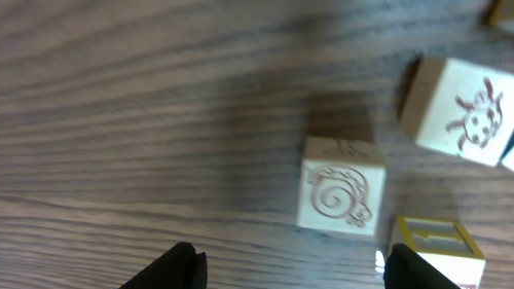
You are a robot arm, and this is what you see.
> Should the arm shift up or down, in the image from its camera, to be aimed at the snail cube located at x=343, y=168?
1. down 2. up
2.
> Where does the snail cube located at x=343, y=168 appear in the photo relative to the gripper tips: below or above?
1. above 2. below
1.
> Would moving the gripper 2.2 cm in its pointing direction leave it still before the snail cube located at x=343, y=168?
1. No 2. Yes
2.
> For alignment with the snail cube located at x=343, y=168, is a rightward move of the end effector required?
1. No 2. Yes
2.
